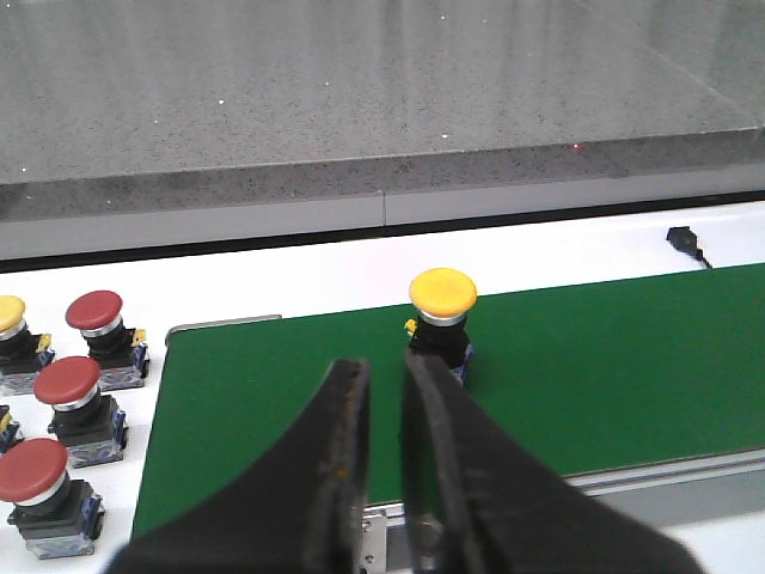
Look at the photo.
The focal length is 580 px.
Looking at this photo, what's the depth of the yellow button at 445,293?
33.6 cm.
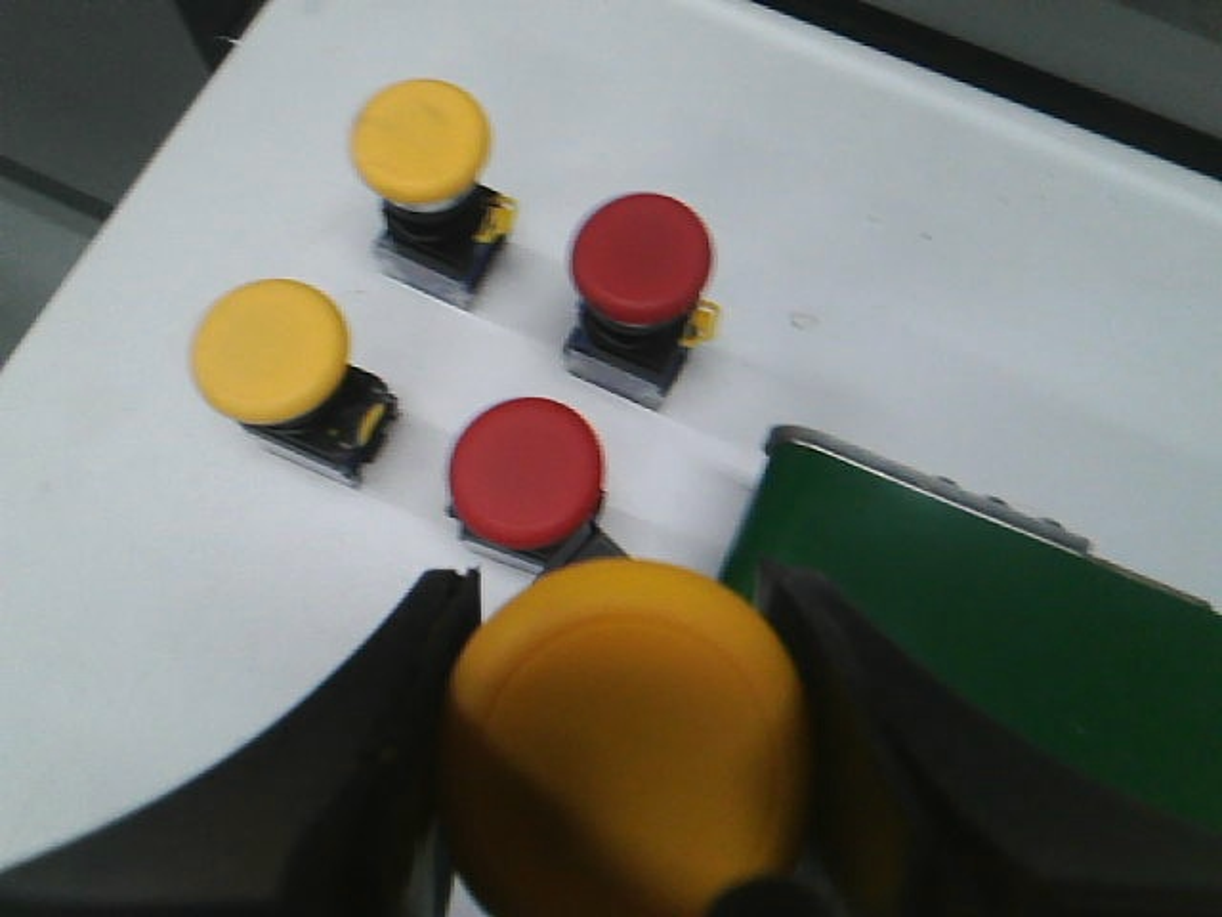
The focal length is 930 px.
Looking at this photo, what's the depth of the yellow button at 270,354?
23.2 cm.
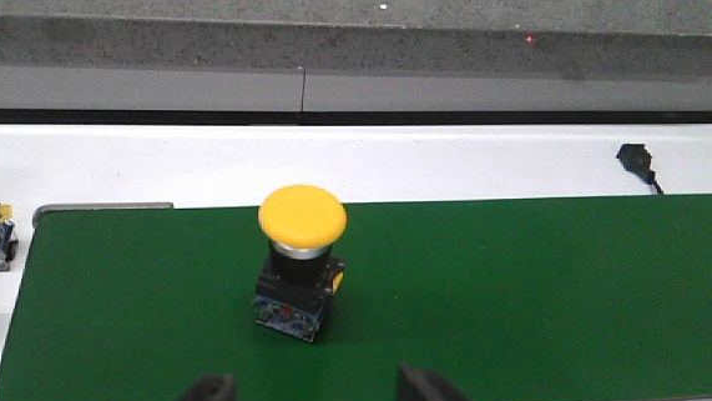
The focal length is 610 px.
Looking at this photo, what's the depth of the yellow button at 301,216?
25.9 cm.
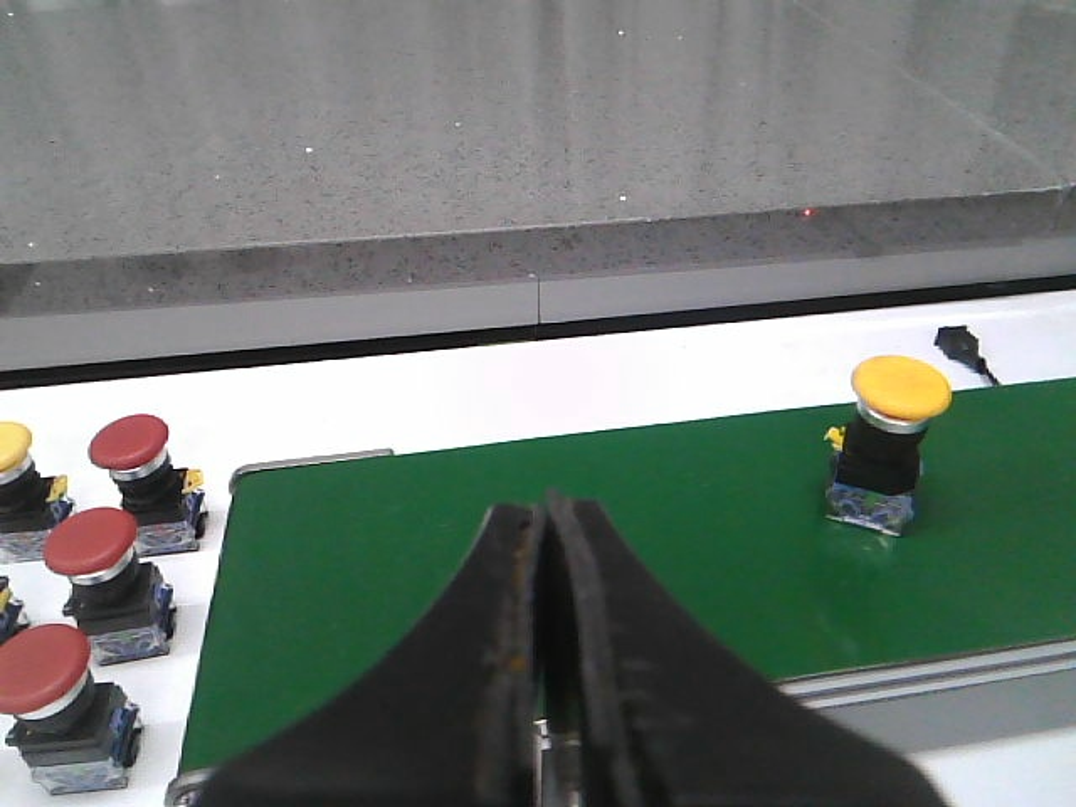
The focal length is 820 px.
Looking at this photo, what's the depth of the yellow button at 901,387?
34.3 cm.
